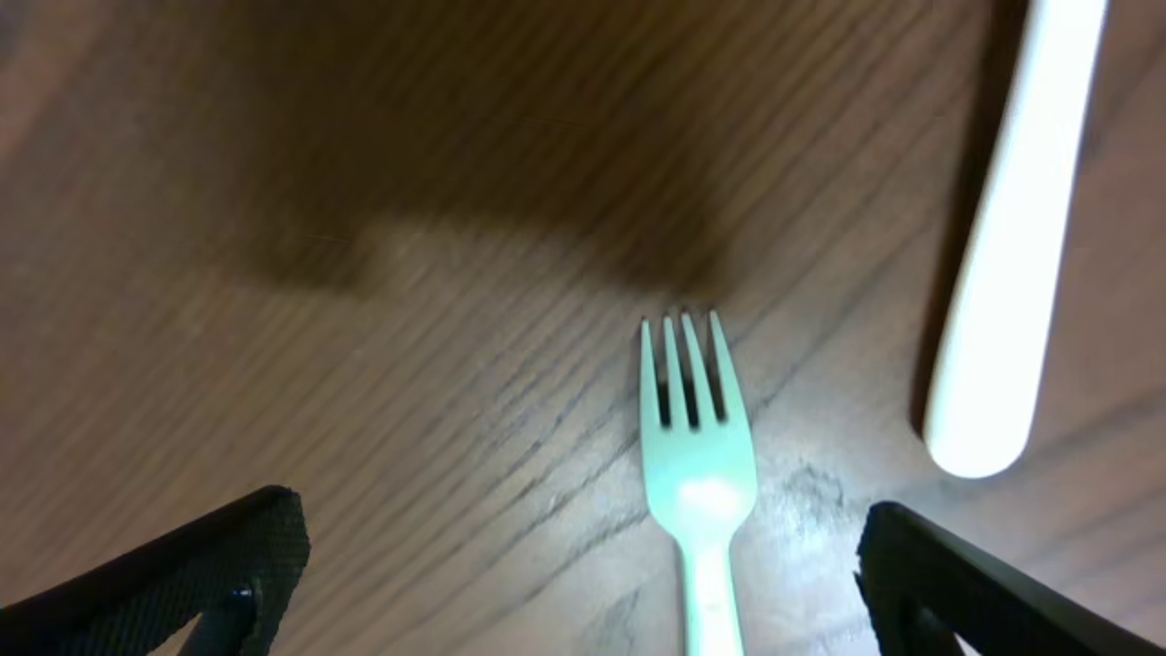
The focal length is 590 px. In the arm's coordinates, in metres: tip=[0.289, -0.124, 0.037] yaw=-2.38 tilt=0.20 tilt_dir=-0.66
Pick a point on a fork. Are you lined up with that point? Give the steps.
Fork: at (698, 447)
Where the gripper would land: (583, 422)
Gap right in the picture ≈ 0.026 m
Gap up in the picture ≈ -0.001 m
Picture right, in the arm's axes = (cos(yaw), sin(yaw)) = (cos(-2.38), sin(-2.38)) = (-0.724, -0.690)
Picture up, in the arm's axes = (-sin(yaw), cos(yaw)) = (0.690, -0.724)
Move = gap right * picture right + gap up * picture up = 0.026 * (-0.724, -0.690) + (-0.001) * (0.690, -0.724) = (-0.020, -0.017) m
New position = tip + move = (0.289, -0.124) + (-0.020, -0.017) = (0.269, -0.141) m
Distance to move = sqrt((-0.020)^2 + (-0.017)^2) = 0.026 m
Lined up (within 0.02 m)? 0.026 >= 0.02, so no
